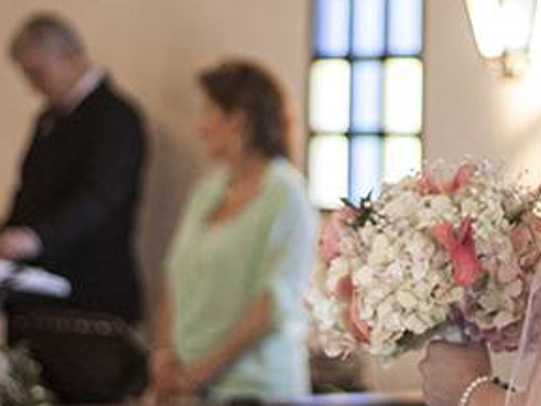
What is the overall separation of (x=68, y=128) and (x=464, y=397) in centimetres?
573

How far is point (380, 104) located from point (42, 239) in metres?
1.56

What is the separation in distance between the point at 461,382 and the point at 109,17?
664 cm

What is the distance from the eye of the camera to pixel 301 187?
7.04 m

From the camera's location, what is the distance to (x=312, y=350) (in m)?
8.65

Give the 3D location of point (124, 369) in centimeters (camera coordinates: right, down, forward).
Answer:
(-56, 64, 805)

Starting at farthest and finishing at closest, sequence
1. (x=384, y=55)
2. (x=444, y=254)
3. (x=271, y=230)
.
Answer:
(x=384, y=55), (x=271, y=230), (x=444, y=254)

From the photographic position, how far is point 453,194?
3.17 metres

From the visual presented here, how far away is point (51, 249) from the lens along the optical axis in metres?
8.20

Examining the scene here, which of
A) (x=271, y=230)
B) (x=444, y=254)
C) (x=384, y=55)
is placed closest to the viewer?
(x=444, y=254)

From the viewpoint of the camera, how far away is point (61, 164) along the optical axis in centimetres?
860

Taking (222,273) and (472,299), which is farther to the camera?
(222,273)

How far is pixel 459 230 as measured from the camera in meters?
3.10

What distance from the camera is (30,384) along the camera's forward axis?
5.90 metres

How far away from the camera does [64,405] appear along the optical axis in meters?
7.86

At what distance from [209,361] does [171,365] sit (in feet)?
0.72

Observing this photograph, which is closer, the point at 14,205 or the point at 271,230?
the point at 271,230

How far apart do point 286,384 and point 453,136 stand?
156 cm

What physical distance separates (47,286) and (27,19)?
1.87 meters

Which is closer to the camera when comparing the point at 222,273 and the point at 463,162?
the point at 463,162

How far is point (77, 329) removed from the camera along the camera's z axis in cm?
805

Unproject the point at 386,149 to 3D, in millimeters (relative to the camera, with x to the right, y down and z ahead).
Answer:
(483, -224, 8635)

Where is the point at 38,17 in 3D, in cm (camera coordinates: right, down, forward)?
(-98, -79, 883)
